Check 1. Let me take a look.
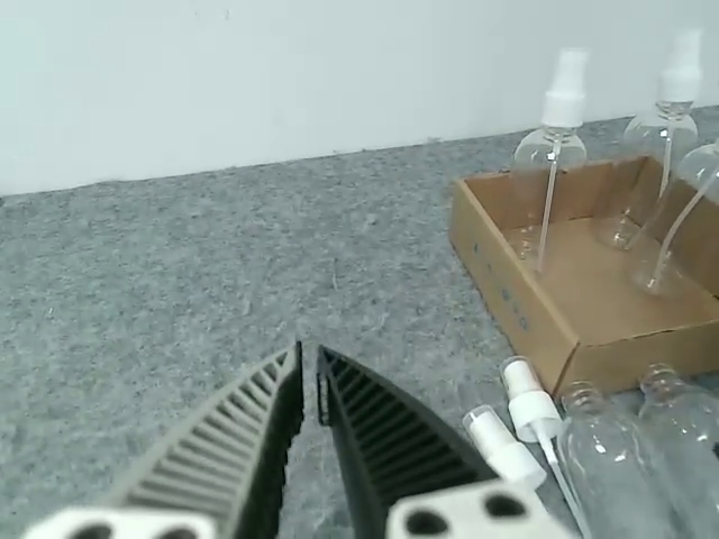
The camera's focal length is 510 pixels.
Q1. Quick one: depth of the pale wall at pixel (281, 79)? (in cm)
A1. Maybe 43.5 cm.

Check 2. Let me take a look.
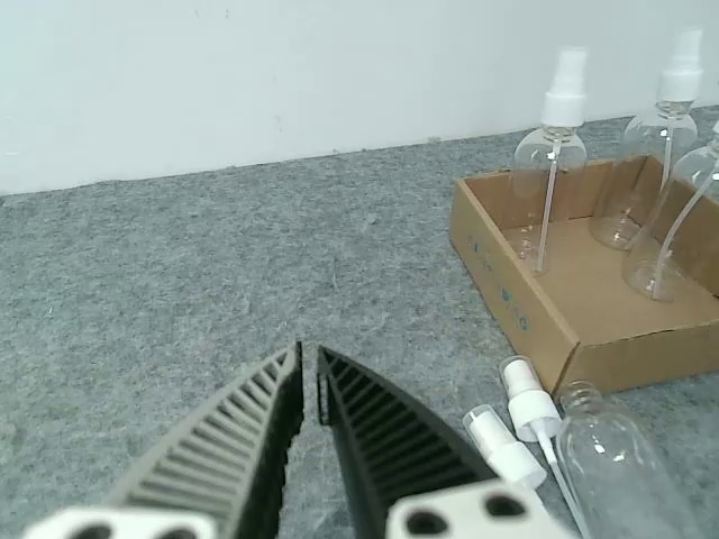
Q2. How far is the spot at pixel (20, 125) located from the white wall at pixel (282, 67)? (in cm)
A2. Just about 21.6 cm.

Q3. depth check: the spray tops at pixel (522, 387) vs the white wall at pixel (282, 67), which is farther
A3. the white wall

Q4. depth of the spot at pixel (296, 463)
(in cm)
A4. About 25.5 cm.

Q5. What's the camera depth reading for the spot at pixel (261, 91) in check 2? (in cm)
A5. Looks like 43.8 cm.

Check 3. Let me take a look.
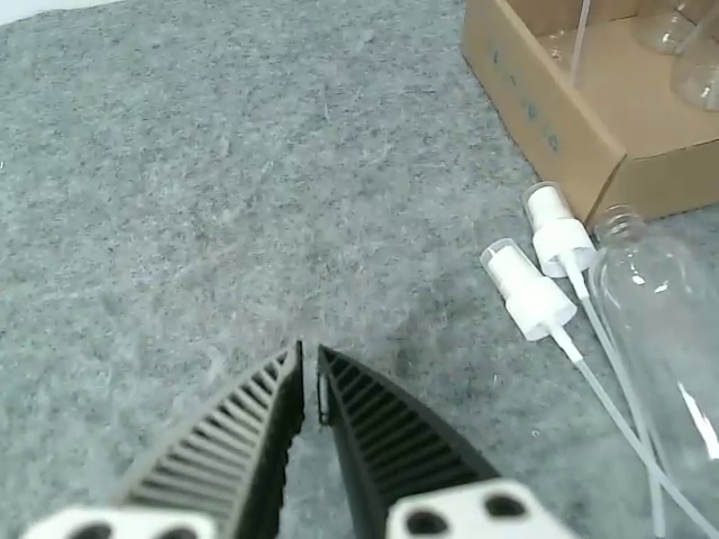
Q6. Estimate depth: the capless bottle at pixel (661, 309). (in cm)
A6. Around 21.3 cm.

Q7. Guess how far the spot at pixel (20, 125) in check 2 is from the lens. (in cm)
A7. Around 40.9 cm.

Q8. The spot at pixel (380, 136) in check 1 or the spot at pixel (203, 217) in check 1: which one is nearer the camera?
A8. The spot at pixel (203, 217) in check 1 is nearer the lens.

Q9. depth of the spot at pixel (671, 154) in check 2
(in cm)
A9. Roughly 33.6 cm from the viewpoint.

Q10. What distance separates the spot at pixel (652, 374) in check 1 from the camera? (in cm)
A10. 27.5 cm, roughly.

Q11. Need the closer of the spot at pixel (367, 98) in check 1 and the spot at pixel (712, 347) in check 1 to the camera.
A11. Should be the spot at pixel (712, 347) in check 1.

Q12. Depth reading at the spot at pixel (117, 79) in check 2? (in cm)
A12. It's roughly 40.6 cm from the lens.

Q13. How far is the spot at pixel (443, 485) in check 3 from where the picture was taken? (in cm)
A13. About 8.3 cm.

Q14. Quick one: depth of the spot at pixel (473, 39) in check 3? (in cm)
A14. It's 29.9 cm away.

